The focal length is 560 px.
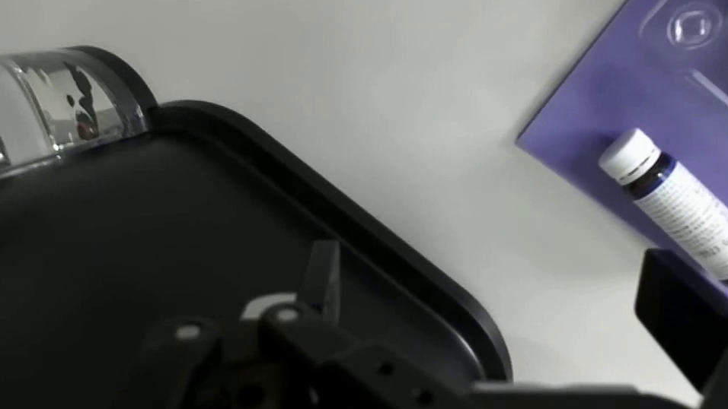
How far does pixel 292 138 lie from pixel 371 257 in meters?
0.077

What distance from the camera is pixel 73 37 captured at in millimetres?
329

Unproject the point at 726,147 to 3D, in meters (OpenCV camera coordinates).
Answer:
(0.153, -0.024, 0.230)

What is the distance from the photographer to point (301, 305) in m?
0.120

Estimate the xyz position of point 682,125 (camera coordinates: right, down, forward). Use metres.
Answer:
(0.136, -0.034, 0.233)

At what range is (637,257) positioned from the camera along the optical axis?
260mm

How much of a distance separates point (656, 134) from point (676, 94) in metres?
0.018

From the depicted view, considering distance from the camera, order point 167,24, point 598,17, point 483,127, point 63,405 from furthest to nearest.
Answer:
1. point 167,24
2. point 483,127
3. point 598,17
4. point 63,405

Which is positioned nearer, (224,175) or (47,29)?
(224,175)

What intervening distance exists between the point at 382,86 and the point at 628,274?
0.494ft

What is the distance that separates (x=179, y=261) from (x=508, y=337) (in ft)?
0.571

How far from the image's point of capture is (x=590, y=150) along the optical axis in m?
0.250

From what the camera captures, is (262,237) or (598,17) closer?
(598,17)

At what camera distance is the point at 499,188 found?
10.72 inches

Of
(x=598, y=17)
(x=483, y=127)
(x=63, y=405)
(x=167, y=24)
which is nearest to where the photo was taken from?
(x=63, y=405)

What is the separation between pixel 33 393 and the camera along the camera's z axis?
0.171 m

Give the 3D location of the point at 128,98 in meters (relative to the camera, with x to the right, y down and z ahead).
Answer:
(-0.126, -0.057, 0.306)

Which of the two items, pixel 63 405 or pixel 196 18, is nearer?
pixel 63 405

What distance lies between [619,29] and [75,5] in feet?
0.940

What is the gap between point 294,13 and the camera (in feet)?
0.913

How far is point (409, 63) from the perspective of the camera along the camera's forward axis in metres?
0.267

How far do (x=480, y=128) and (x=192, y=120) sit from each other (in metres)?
0.153

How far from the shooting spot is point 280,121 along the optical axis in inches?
11.85
